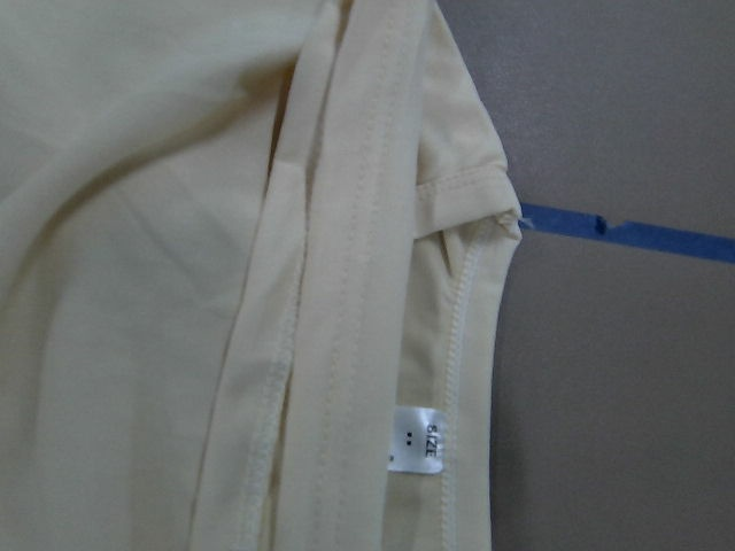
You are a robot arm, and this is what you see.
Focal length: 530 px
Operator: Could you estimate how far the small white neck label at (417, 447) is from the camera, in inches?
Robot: ~6.5 in
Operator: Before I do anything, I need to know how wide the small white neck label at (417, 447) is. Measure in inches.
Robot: ~0.6 in
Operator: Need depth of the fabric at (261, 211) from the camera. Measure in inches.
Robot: ~6.6 in
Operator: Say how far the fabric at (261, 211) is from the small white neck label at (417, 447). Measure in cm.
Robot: ~8.8 cm
